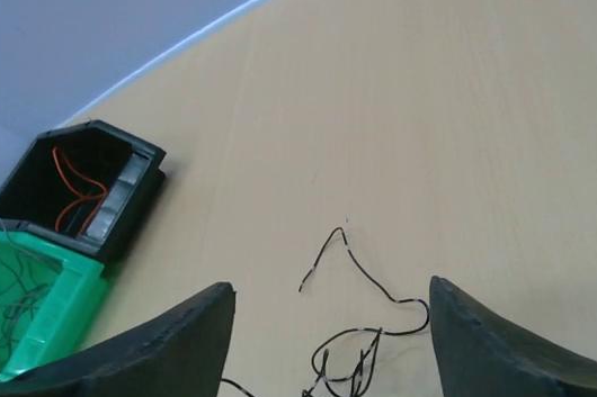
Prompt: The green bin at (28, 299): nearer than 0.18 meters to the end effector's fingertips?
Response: No.

